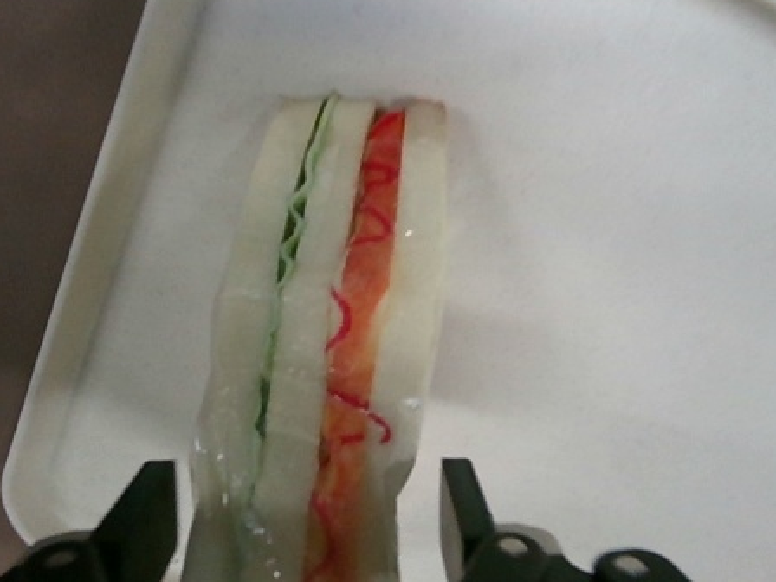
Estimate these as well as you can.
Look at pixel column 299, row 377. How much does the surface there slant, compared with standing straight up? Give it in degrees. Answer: 44 deg
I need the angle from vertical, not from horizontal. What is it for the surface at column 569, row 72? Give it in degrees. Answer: 90 deg
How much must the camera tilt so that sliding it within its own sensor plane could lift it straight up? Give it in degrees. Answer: 65 deg
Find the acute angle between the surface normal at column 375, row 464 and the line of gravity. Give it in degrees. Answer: 47 deg
